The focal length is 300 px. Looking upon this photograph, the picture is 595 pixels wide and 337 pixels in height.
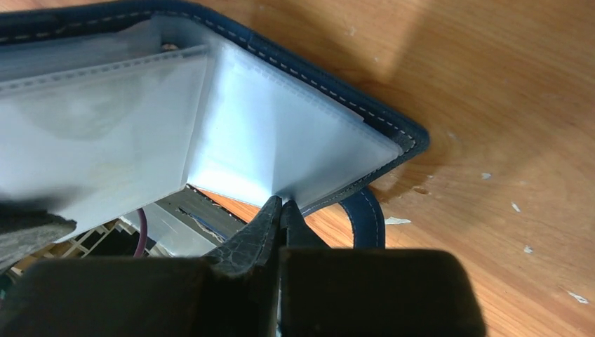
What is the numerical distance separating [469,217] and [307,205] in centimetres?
6.5

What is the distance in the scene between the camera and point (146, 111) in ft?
0.296

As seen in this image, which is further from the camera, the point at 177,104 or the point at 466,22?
the point at 177,104

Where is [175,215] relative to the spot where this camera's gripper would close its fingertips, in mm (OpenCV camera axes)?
(-133, 39, 201)

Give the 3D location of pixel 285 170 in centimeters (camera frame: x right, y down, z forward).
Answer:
(-0.3, 0.2, 12.1)

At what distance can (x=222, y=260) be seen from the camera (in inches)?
2.99

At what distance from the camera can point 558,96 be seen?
0.206 ft

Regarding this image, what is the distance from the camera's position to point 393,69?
7.9cm

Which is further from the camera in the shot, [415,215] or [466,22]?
[415,215]

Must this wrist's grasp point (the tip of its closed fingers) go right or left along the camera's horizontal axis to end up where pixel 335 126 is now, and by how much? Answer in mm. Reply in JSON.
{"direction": "right", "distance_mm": 18}

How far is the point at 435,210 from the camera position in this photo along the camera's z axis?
10.9 cm

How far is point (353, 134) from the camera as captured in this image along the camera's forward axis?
0.298 feet

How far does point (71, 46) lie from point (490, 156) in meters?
0.107

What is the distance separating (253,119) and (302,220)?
0.136 ft

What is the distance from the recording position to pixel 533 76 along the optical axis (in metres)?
0.063

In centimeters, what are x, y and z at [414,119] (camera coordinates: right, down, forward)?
(3.4, -1.4, 8.6)

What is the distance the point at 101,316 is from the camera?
0.030 m

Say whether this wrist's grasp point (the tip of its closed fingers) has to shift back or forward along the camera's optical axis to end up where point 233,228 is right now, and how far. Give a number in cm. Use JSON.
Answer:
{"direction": "forward", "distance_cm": 11.8}

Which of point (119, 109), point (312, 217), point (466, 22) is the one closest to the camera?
point (466, 22)

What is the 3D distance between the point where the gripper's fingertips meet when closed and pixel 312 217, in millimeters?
27

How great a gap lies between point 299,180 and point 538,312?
0.361 feet

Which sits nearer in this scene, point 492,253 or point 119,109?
point 119,109

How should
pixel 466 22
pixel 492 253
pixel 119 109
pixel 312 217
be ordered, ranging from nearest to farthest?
1. pixel 466 22
2. pixel 119 109
3. pixel 492 253
4. pixel 312 217

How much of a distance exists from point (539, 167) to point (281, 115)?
7.2 centimetres

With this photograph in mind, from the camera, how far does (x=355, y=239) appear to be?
134 millimetres

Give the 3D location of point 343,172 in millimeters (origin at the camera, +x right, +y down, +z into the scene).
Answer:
(17, 2, 107)

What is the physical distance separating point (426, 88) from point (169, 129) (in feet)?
0.274
